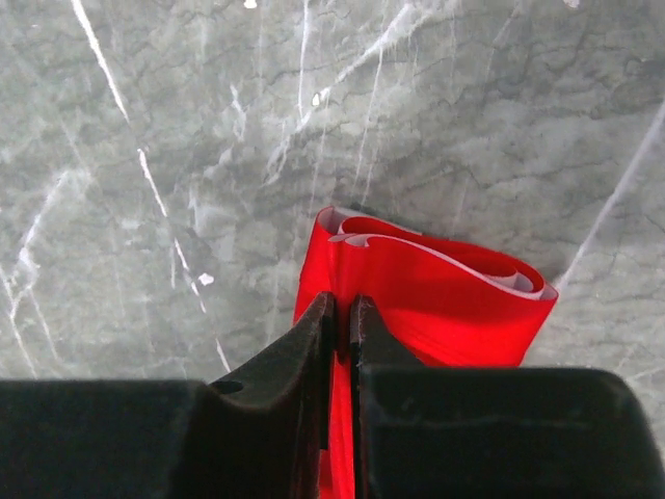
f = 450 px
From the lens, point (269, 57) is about 5.9 inches away.
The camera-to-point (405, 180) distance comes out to 6.0 inches.
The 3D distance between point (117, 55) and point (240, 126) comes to 2.1 inches.
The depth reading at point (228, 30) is 5.9 inches.
